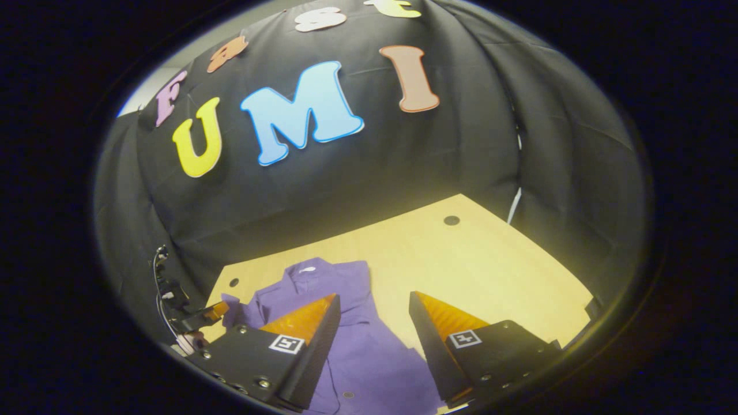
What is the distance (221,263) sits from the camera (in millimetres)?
669

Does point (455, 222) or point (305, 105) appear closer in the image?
point (305, 105)

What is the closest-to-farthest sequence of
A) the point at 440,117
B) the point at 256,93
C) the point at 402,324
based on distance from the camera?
the point at 402,324
the point at 256,93
the point at 440,117

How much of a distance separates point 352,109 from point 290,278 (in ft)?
1.98

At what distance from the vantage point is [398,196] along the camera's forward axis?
660mm

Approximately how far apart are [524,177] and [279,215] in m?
0.97

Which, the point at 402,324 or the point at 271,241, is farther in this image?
the point at 271,241

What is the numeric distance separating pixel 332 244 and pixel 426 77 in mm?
747

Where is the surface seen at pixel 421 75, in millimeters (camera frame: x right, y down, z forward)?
(170, -513, 436)

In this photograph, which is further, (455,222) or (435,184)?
(435,184)

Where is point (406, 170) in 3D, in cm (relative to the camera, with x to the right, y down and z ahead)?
(12.5, -16.3, 61.5)

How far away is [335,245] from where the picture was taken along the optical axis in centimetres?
64.0

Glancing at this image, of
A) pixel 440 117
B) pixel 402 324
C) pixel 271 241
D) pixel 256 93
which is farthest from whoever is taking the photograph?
pixel 271 241

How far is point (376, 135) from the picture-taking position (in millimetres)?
534

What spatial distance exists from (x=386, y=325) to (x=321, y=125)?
1.985 ft

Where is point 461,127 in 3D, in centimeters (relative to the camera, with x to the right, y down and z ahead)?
(33.3, -35.0, 54.8)

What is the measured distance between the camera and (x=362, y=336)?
0.30m

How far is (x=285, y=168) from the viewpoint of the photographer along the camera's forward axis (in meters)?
0.54

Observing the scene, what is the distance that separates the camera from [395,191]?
0.65 m

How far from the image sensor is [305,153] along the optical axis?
0.53 meters

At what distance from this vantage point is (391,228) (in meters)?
0.64

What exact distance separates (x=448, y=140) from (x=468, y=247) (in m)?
0.42

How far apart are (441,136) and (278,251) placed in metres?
0.81
